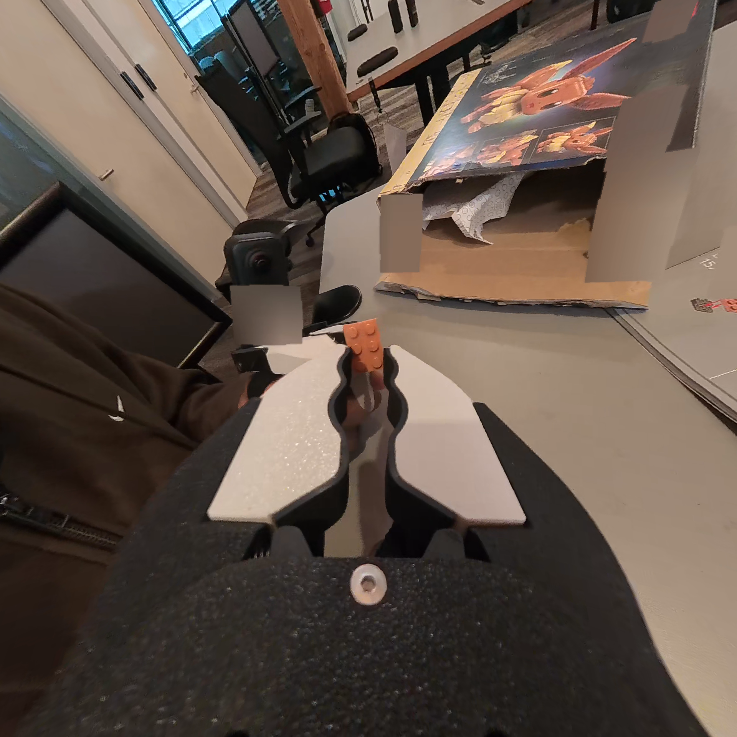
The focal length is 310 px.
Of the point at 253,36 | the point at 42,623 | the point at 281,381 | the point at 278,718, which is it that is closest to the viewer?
the point at 278,718

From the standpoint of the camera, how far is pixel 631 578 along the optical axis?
16.9 centimetres

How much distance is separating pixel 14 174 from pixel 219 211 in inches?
56.88

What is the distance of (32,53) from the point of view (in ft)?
5.482

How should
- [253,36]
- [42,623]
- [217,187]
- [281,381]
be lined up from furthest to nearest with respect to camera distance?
[217,187] > [253,36] > [42,623] > [281,381]

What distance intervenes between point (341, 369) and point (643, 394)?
0.225 meters

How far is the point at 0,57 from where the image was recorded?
1.524m

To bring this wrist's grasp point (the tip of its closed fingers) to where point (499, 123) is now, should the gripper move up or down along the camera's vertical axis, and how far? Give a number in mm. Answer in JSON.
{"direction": "up", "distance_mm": 254}

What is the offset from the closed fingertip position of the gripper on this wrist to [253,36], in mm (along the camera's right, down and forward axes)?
(-689, -1983, 1711)

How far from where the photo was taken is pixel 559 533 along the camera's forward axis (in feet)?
0.203

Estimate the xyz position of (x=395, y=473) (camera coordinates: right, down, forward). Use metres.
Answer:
(0.006, 0.025, 0.073)

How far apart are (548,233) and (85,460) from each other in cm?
45.4

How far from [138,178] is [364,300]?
261.3 centimetres

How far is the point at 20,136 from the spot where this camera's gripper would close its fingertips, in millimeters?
2497

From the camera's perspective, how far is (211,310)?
2.038 feet

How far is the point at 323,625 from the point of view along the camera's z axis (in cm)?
4.5

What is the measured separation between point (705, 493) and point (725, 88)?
0.449 m

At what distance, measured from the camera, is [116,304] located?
0.513 meters

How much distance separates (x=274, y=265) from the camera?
254mm

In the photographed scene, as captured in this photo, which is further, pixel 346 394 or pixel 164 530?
pixel 346 394

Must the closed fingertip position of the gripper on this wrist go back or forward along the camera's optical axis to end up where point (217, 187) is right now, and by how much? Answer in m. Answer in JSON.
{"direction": "forward", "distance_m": 2.620}

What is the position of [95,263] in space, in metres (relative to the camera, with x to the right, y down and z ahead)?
(-0.429, -0.164, 0.486)

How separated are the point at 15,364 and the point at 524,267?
432 mm

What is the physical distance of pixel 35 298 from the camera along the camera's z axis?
0.976 ft

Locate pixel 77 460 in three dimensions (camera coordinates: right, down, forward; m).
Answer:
(-0.207, 0.066, 0.220)

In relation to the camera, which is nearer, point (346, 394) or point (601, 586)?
point (601, 586)
